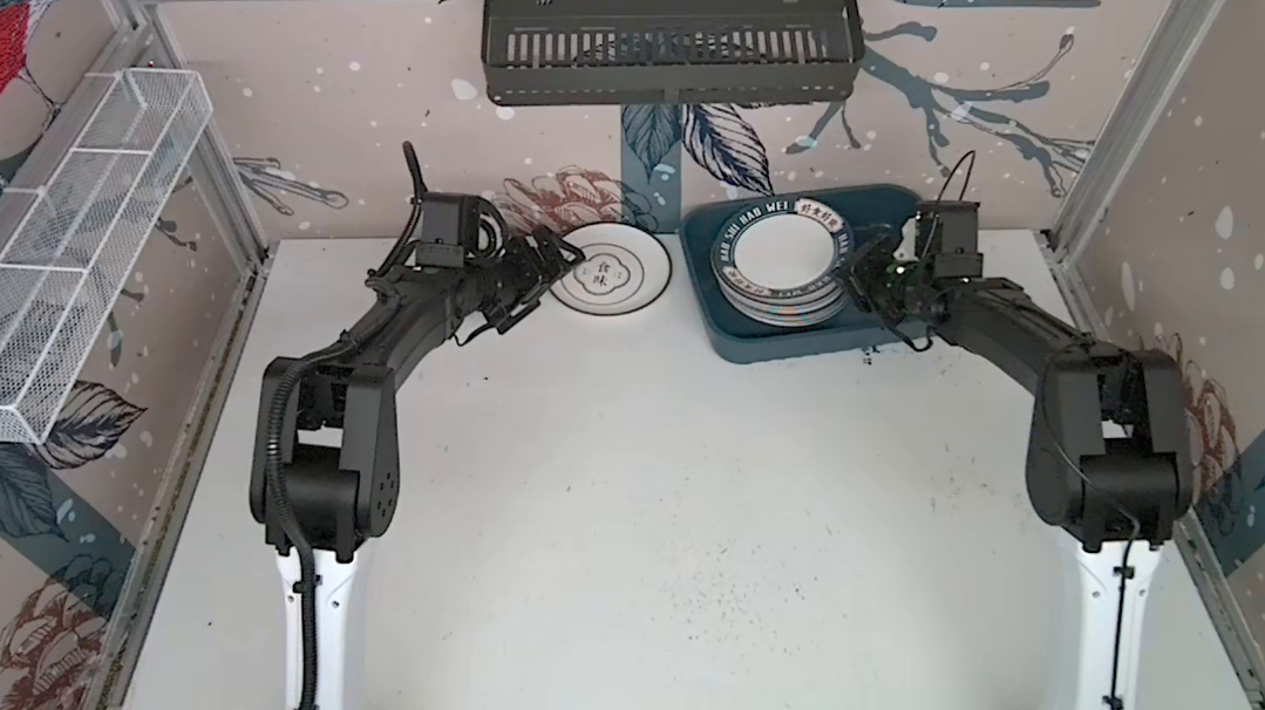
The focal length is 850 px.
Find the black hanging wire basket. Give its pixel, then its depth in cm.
(616, 42), 107.5 cm
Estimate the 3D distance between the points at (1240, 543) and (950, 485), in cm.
30.1
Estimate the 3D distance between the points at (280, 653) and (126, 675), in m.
0.367
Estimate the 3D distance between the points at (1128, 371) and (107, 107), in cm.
97.2
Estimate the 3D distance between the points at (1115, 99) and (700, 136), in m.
0.528
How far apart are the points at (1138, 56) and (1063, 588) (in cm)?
72.2
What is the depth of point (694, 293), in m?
1.098
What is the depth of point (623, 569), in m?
0.917
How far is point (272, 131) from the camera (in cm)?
112.4
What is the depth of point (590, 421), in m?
1.046
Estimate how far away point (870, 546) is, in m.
0.942
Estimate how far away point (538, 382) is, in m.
1.081
